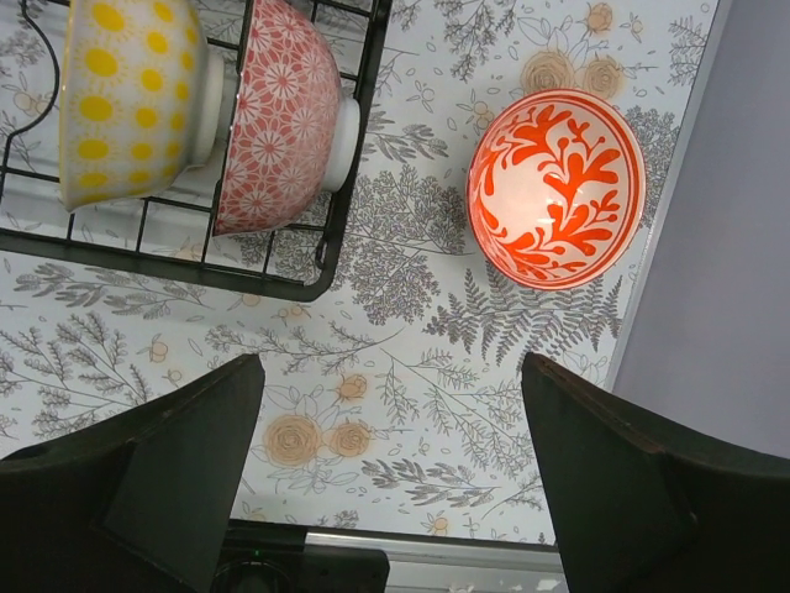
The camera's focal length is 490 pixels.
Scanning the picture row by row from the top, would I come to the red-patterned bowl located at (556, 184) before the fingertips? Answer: Yes.
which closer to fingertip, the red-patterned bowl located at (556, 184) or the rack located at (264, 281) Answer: Closest is the rack.
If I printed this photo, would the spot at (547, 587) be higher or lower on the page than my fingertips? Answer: The spot at (547, 587) is lower in the photo.
